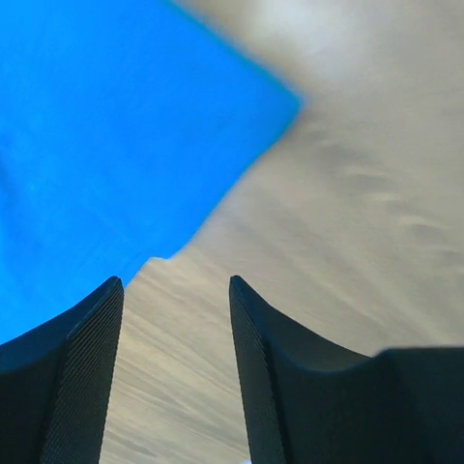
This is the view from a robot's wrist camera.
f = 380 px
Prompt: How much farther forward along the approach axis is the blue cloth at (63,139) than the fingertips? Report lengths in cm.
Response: 8.1 cm

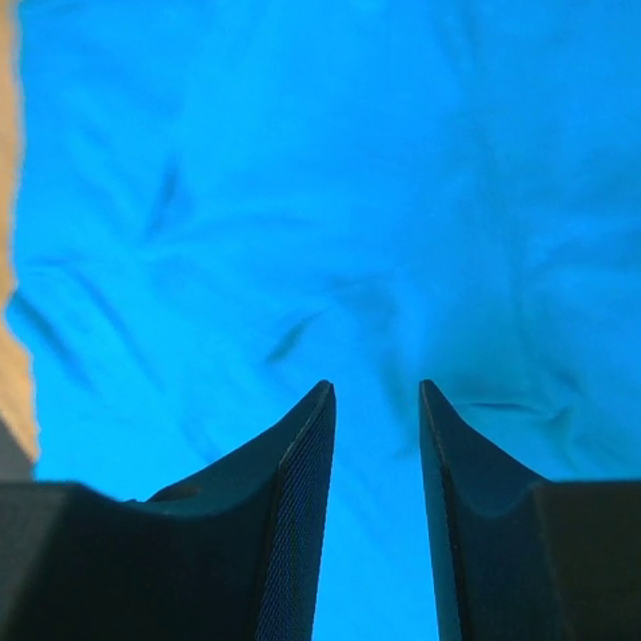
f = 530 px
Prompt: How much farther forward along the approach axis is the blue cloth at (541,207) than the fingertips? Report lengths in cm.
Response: 5.2 cm

